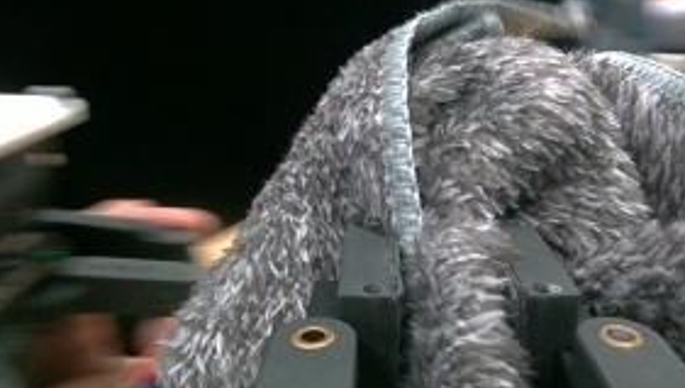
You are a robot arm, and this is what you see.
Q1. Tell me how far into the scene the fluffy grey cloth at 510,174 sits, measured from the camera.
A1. 3.8 inches.

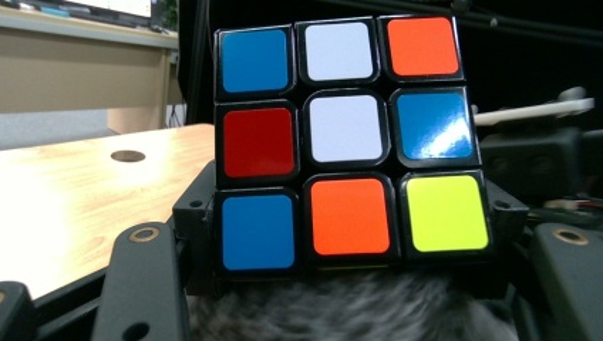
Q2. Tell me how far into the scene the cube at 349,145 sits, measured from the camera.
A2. 3.0 inches.

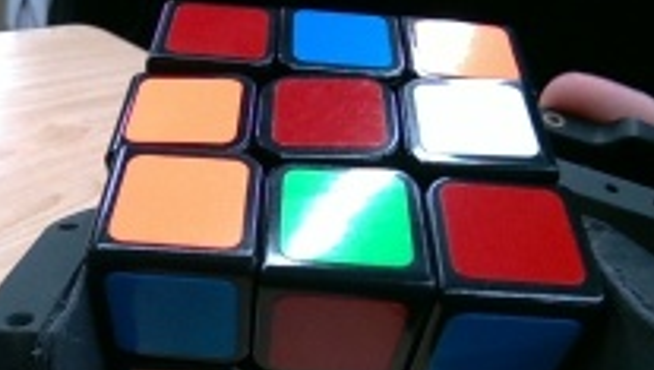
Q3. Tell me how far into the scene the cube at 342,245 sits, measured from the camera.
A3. 3.2 inches.

